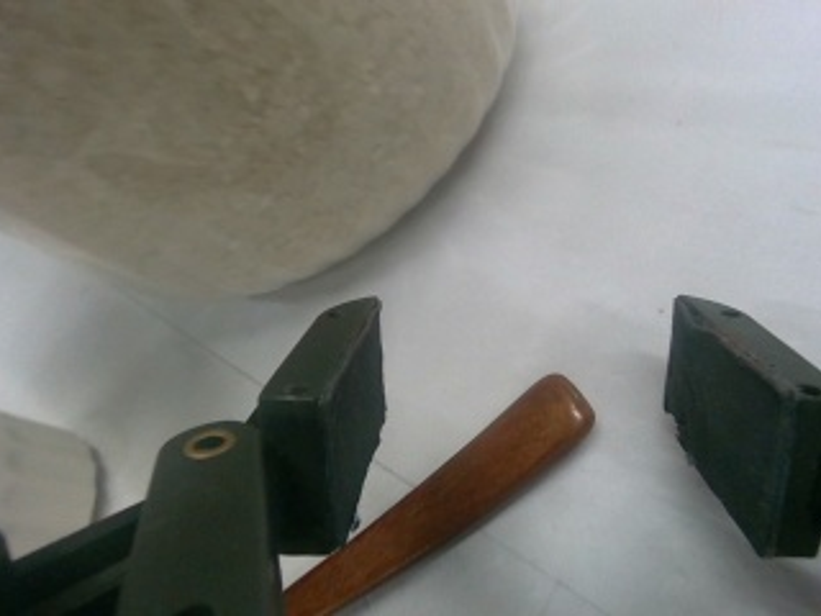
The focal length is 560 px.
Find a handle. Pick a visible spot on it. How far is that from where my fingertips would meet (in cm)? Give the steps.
Where the fingertips would meet: pixel (520, 339), depth: about 11.2 cm
Handle: pixel (473, 483), depth: about 11.8 cm
Ahead = object depth - fingertip depth = 11.8 - 11.2 = 0.6 cm
Right of the fingertips: about -0.9 cm
Down from the fingertips: about 3.1 cm
Straight-line distance = sqrt(ahead^2 + right^2 + down^2) = sqrt(0.6^2 + (-0.9)^2 + 3.1^2) = 3.3 cm
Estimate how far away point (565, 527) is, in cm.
11.3
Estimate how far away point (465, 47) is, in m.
0.135
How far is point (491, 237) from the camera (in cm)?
15.4
